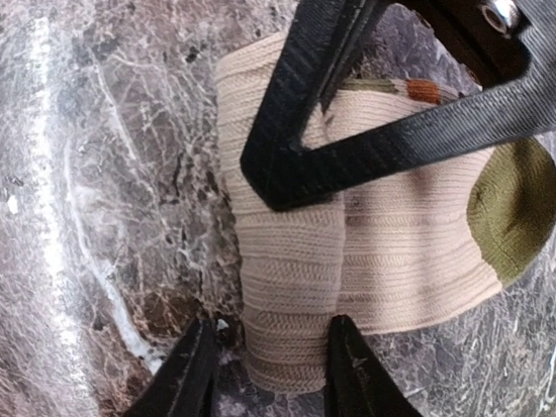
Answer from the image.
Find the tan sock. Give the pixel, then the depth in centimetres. [408, 235], 10.0cm
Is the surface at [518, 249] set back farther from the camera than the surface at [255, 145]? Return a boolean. true
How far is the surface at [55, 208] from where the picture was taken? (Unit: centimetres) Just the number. 8.2
